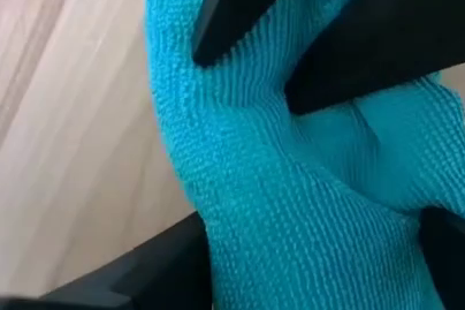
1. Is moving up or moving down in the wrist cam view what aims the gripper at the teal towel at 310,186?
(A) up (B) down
A
